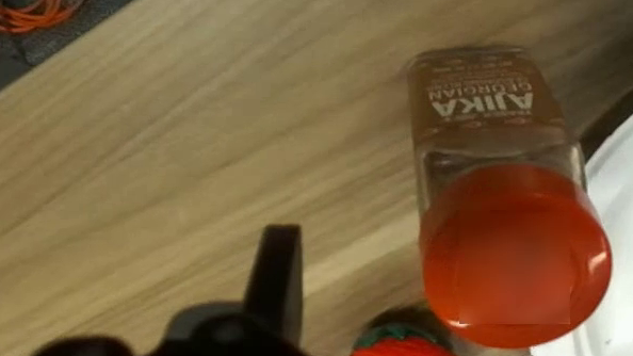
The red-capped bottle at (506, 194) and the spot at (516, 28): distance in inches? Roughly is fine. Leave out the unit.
4
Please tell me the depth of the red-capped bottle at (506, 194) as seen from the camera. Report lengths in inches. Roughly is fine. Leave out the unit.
7
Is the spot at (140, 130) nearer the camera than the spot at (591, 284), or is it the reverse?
spot at (591, 284)
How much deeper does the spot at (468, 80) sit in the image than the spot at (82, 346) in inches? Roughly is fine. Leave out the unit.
5
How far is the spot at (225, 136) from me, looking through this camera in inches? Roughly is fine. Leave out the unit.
11
